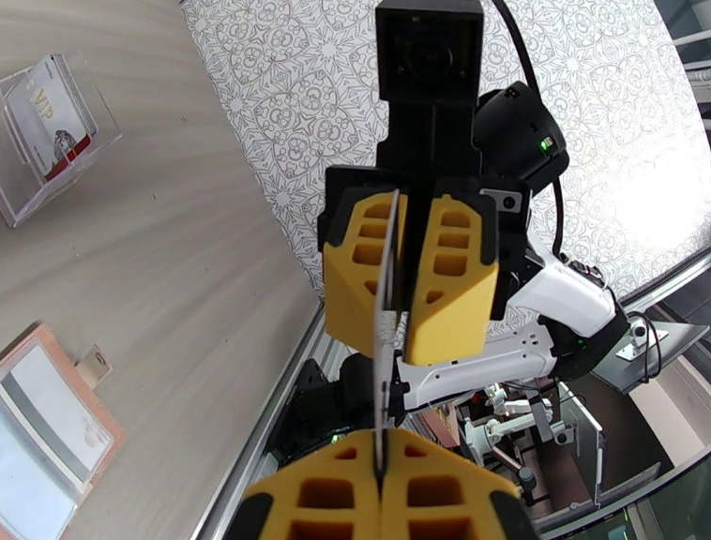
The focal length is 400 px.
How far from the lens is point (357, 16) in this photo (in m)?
0.630

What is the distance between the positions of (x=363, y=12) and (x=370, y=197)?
0.660 meters

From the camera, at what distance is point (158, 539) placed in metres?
0.220

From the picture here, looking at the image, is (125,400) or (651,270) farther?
(651,270)

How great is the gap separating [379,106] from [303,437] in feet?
1.875

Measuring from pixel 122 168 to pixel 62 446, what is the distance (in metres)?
0.303

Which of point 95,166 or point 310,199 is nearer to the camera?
point 95,166

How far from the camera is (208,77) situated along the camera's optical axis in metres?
0.679

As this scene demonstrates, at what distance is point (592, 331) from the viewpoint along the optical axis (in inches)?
15.06

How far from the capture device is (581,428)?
0.713m

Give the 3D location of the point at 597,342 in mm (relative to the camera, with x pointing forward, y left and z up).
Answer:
(386, -279, -86)

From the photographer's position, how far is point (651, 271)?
0.695 meters

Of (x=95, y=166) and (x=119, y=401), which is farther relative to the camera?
(x=95, y=166)

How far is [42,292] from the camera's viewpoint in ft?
0.744

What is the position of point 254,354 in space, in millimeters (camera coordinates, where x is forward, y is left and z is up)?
(496, 132, -111)

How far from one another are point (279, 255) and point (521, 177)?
52.9 centimetres

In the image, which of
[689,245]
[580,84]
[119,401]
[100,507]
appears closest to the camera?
[100,507]

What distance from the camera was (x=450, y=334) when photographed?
0.115 m

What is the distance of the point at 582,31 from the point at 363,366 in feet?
2.396

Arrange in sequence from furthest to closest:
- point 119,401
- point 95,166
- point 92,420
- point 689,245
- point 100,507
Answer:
point 689,245
point 95,166
point 119,401
point 92,420
point 100,507

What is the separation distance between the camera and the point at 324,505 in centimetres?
7.1

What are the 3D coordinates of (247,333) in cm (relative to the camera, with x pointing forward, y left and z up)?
(50.2, 14.3, -8.3)

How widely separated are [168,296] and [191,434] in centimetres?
14.5
